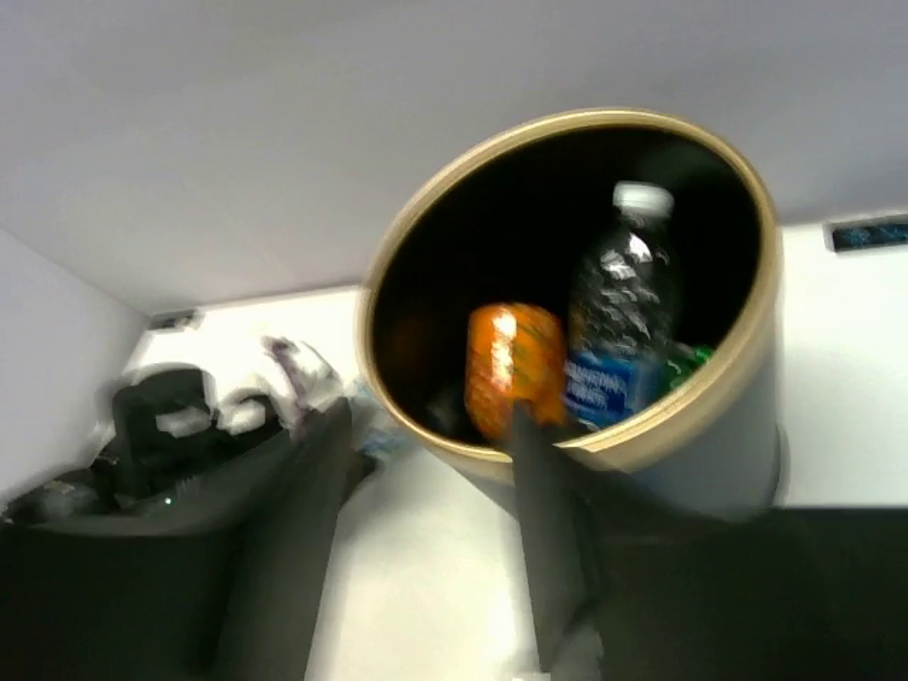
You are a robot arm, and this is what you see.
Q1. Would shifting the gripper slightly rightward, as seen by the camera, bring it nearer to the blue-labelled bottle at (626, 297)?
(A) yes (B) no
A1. (A) yes

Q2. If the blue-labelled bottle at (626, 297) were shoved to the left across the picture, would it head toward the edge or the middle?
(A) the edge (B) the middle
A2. (B) the middle

